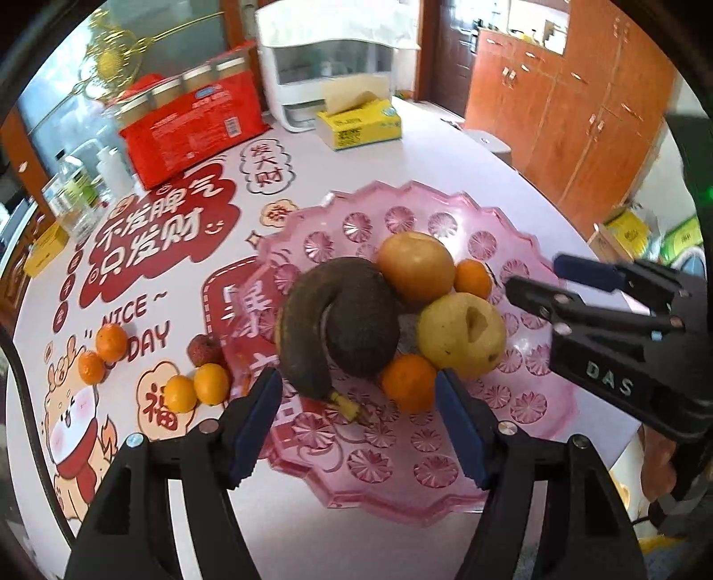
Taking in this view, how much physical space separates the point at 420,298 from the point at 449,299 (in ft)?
0.08

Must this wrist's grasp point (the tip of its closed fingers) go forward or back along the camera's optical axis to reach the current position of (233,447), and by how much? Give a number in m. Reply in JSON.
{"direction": "back", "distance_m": 0.062}

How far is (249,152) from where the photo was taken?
0.44 meters

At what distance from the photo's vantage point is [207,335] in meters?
0.23

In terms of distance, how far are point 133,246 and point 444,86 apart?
3.23m

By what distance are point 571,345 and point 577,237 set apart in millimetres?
379

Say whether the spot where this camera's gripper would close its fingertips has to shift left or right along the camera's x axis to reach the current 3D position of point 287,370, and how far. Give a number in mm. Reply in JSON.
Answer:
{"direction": "left", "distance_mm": 44}

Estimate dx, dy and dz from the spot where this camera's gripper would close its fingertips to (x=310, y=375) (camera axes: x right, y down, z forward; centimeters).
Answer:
(-2.9, 1.3, 4.4)

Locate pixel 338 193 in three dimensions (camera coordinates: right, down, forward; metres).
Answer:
(-0.016, -0.102, 0.242)

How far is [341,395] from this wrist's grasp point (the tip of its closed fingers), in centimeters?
6.0

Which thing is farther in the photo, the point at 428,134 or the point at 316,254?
the point at 428,134

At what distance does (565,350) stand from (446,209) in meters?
0.20

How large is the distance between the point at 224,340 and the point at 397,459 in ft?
0.45

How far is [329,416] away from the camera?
0.18 metres

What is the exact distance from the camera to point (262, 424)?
9.1 centimetres

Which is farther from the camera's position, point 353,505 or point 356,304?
point 356,304

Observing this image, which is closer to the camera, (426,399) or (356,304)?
(426,399)

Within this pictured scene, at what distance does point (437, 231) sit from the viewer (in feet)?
0.85

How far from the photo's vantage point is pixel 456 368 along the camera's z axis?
0.18 meters

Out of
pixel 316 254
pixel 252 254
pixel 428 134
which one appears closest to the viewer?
pixel 316 254

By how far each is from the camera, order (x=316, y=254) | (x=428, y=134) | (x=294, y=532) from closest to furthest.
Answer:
(x=294, y=532)
(x=316, y=254)
(x=428, y=134)

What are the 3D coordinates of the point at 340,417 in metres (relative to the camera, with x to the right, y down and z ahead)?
(-0.010, 0.081, 0.182)

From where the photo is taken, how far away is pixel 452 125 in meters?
1.90

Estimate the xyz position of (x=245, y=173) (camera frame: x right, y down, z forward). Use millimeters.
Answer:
(-183, -217, 398)

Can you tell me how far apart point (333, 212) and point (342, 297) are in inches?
3.60

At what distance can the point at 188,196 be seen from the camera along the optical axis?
1.237 ft

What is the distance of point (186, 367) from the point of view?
22.9 cm
